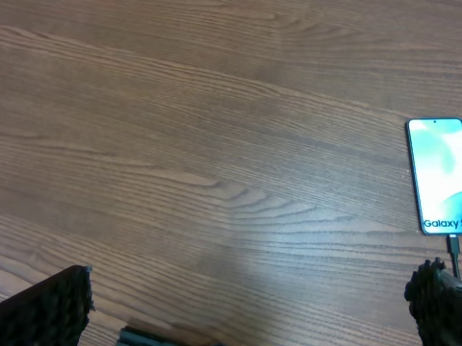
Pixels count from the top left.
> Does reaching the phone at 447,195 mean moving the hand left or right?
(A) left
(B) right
B
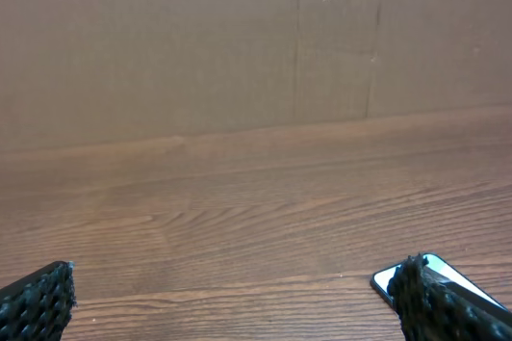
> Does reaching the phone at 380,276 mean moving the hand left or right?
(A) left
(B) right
B
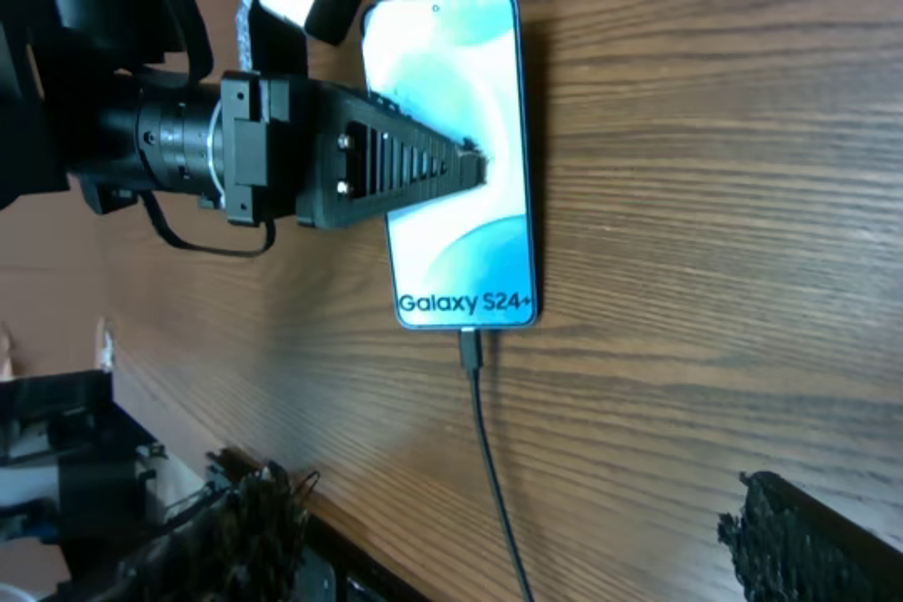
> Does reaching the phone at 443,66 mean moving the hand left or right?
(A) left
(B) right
A
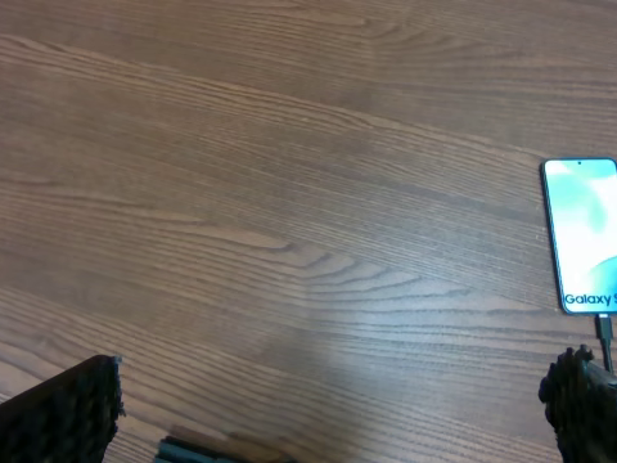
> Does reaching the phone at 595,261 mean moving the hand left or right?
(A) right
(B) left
A
